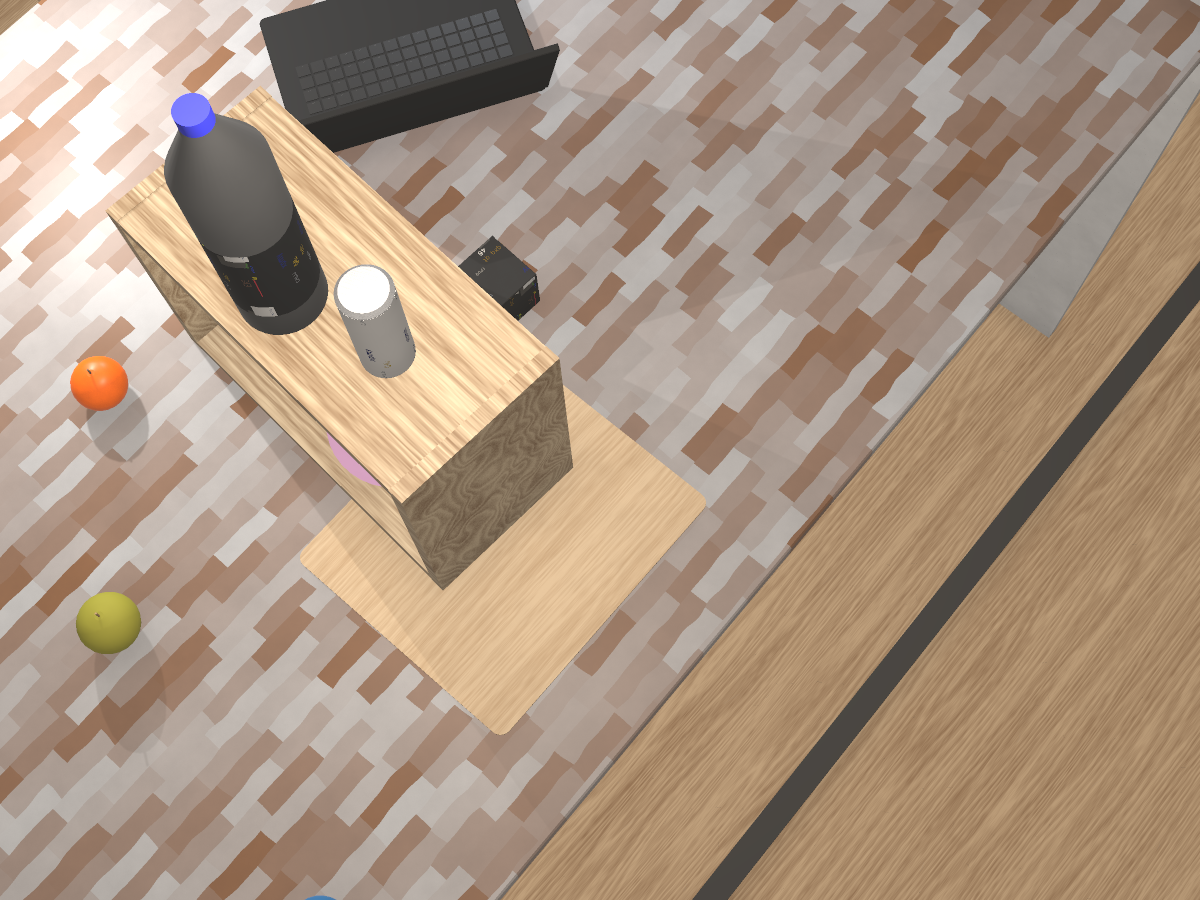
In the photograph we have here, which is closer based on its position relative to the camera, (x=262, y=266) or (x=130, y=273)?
(x=262, y=266)

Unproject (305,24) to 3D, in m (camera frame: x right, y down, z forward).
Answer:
(-0.373, -0.539, 1.884)

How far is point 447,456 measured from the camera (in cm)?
136.1

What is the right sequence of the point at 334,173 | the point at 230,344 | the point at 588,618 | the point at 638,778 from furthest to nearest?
1. the point at 638,778
2. the point at 230,344
3. the point at 588,618
4. the point at 334,173

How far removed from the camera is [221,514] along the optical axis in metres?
1.668

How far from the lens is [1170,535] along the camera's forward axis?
2578mm

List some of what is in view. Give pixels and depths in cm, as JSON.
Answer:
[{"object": "bottle", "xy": [244, 217], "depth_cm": 121.1}]

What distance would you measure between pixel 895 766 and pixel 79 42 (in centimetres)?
164.9

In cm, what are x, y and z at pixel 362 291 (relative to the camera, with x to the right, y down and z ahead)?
(-20.3, -13.6, 127.4)

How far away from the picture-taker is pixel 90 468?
5.549 feet

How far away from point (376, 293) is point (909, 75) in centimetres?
87.9

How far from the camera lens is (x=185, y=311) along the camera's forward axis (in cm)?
165.8

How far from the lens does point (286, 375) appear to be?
139.5cm

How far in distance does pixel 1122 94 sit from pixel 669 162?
565mm

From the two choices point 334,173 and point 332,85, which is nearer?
point 334,173

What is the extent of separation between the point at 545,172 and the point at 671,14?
277 millimetres

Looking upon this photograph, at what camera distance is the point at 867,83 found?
1845 millimetres

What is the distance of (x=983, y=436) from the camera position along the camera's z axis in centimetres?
265.1
